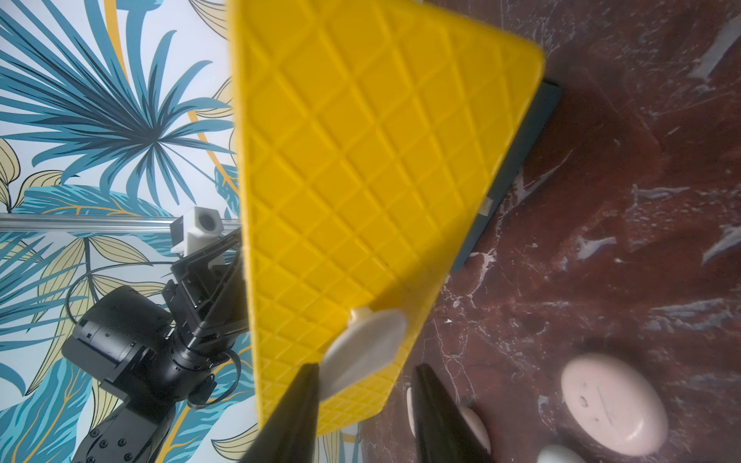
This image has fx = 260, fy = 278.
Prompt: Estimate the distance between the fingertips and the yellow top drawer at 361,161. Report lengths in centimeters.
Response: 7.3

